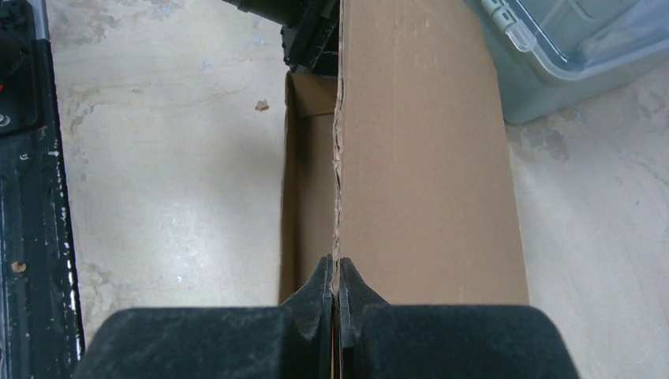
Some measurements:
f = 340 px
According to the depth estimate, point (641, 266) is 33.0 cm from the camera.
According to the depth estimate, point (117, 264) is 34.0 cm from the camera.
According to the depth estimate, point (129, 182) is 36.8 cm from the camera.
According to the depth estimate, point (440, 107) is 23.3 cm from the camera.
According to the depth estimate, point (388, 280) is 16.9 cm from the camera.
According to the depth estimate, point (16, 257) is 34.0 cm from the camera.
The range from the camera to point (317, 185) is 36.2 cm.
